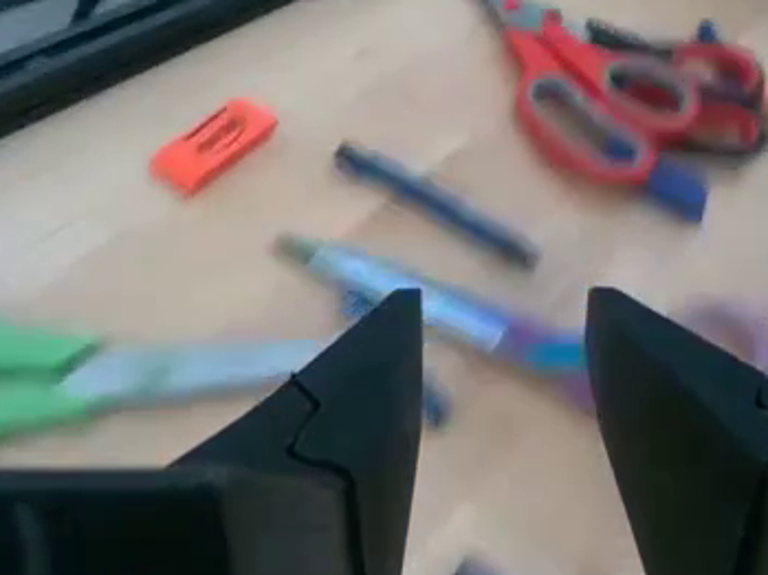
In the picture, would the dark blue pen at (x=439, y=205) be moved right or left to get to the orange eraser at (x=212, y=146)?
Left.
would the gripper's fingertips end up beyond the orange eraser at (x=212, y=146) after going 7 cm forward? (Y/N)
N.
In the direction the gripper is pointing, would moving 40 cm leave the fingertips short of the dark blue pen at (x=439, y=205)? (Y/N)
N.
